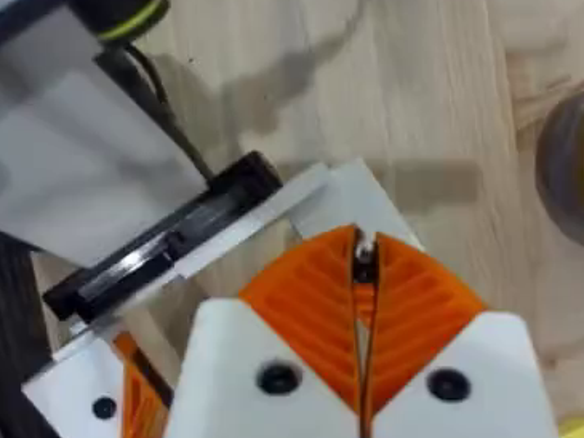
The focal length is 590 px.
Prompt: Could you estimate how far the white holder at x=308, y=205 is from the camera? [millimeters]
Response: The white holder at x=308, y=205 sits about 241 mm away.

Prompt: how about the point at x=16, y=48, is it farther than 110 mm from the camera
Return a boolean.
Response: True

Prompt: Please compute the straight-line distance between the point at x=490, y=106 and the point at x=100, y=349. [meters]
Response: Just about 0.306 m.

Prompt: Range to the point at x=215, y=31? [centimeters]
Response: Looks like 41.6 cm.

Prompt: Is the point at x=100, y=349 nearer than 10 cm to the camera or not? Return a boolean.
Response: False

